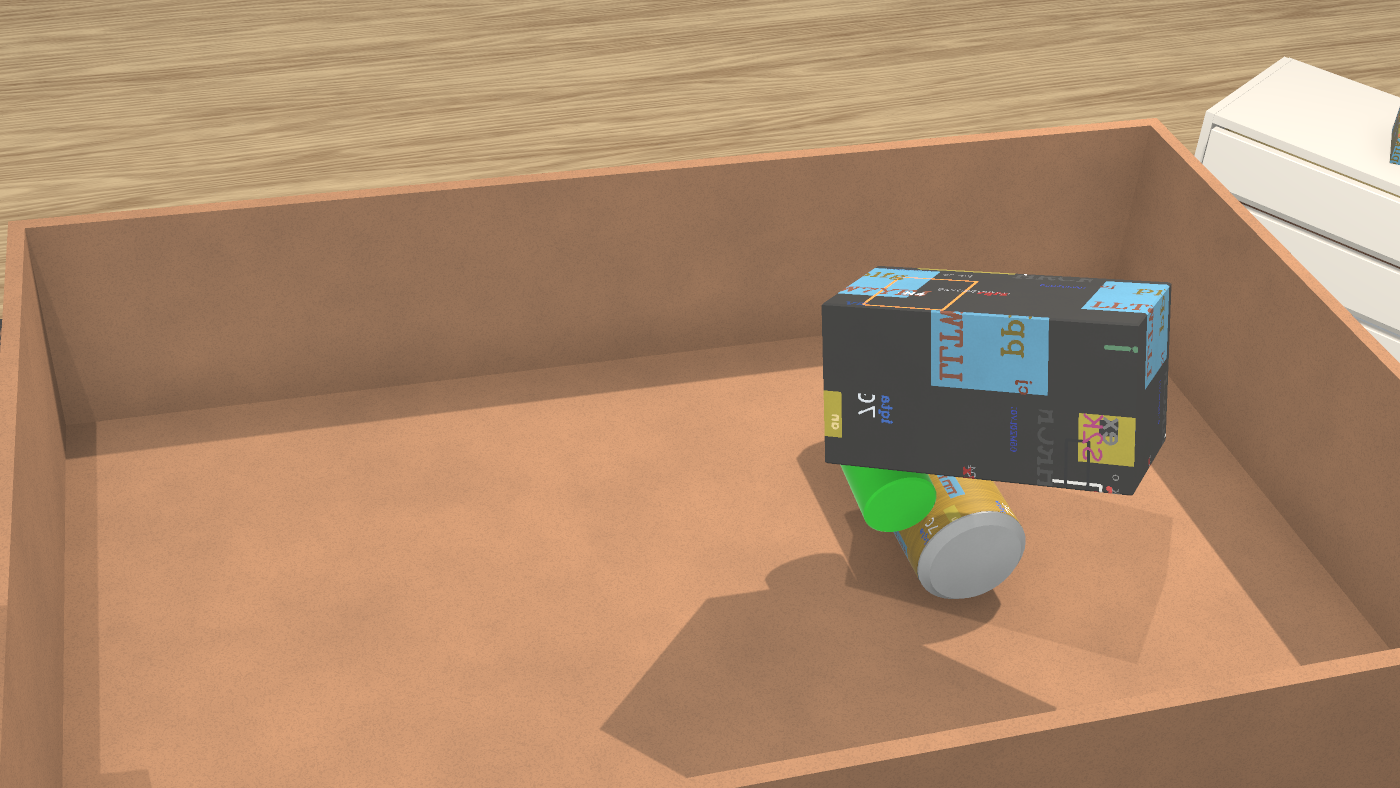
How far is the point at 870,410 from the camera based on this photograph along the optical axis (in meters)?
0.72

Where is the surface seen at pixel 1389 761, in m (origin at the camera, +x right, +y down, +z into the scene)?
(0.266, 0.142, 0.668)

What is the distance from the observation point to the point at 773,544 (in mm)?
836

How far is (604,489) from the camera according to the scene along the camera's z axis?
33.92 inches

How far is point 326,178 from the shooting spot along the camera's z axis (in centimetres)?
277.5

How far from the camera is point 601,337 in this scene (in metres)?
0.94

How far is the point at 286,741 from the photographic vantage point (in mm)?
722

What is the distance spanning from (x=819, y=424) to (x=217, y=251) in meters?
0.32

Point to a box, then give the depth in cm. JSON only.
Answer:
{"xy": [998, 376], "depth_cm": 69.6}

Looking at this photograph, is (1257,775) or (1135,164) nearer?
(1257,775)

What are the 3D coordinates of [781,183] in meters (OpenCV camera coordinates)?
(0.043, -0.110, 0.908)

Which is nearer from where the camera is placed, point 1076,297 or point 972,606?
point 1076,297

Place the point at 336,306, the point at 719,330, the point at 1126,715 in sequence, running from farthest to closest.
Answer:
the point at 719,330, the point at 336,306, the point at 1126,715

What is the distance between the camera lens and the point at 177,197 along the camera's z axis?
2704 millimetres

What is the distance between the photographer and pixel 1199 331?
92.9 cm

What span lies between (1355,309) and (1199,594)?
143.9 centimetres

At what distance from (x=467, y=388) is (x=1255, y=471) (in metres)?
0.41

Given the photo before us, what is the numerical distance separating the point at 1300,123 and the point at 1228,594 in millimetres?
1478
